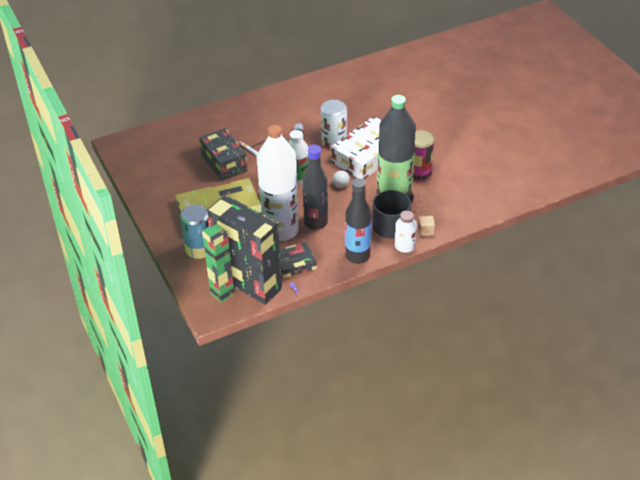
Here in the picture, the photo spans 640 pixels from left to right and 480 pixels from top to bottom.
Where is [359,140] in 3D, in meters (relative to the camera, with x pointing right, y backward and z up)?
(0.102, -2.707, 0.258)

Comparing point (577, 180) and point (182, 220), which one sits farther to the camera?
point (577, 180)

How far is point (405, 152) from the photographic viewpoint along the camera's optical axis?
2.471m

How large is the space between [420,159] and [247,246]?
57.0 cm

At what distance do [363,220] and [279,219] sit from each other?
8.67 inches

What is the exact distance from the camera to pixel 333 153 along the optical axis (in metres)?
2.703

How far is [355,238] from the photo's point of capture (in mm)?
2412

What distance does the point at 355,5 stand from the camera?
448.8cm

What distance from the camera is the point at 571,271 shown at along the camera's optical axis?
132.55 inches

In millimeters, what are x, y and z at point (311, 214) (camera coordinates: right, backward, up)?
(-21, -2520, 62)

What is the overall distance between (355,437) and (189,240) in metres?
0.839

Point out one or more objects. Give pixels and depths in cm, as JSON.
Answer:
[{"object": "bottle", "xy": [315, 191], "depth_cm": 246.5}]

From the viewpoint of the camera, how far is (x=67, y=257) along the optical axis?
296.3 centimetres

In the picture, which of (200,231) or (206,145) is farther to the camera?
(206,145)

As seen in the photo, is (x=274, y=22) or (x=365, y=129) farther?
(x=274, y=22)

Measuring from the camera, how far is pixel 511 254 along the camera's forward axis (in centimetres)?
342.4

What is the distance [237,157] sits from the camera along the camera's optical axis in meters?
2.659

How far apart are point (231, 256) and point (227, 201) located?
0.420ft
